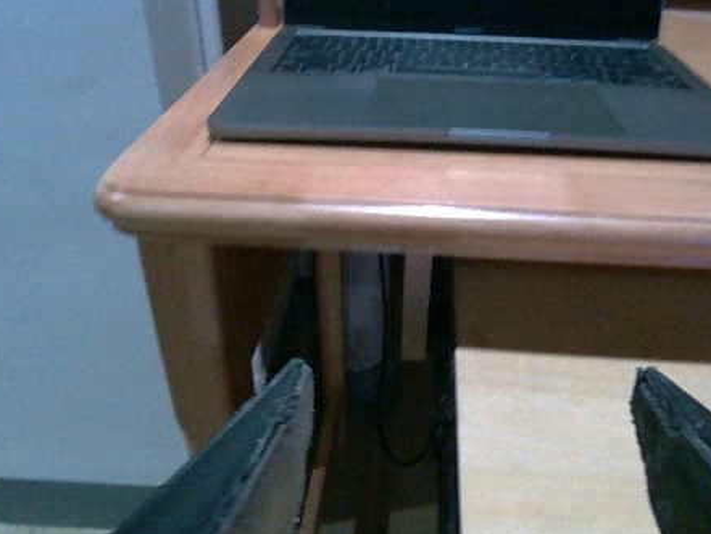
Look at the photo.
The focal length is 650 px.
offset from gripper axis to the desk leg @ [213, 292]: Left 113 mm, down 115 mm
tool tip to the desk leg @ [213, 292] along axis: 201 mm
